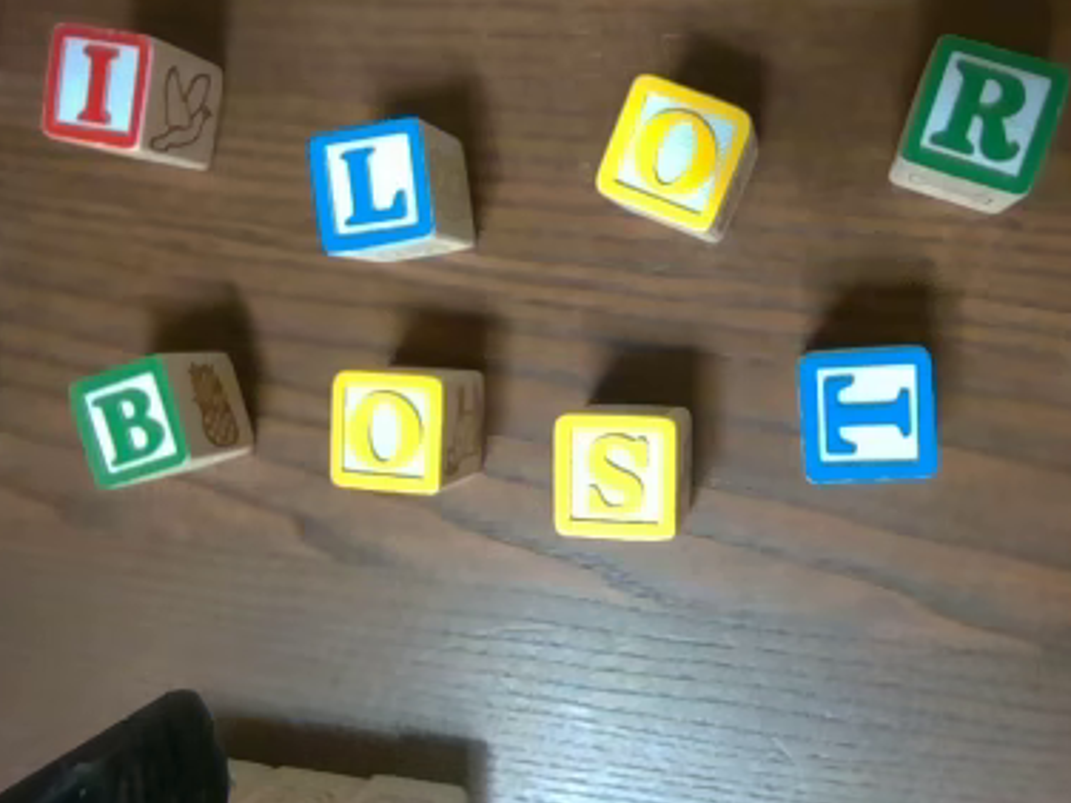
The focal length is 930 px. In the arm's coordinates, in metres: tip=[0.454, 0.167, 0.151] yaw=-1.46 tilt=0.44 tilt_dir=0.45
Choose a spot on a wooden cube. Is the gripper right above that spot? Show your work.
Wooden cube: pixel (135, 95)
Going straight down, the gripper lands at: (753, 525)
Gap right in the picture ≈ -0.159 m
Gap up in the picture ≈ 0.112 m
Picture right, in the arm's axes = (cos(yaw), sin(yaw)) = (cos(-1.46), sin(-1.46)) = (0.111, -0.994)
Picture up, in the arm's axes = (-sin(yaw), cos(yaw)) = (0.994, 0.111)
Move = gap right * picture right + gap up * picture up = -0.159 * (0.111, -0.994) + 0.112 * (0.994, 0.111) = (0.094, 0.170) m
Target = tip + move = (0.454, 0.167) + (0.094, 0.170) = (0.548, 0.337) m
Length of the move = sqrt(0.094^2 + 0.170^2) = 0.194 m
Lined up (within 0.02 m)? 0.194 >= 0.02, so no
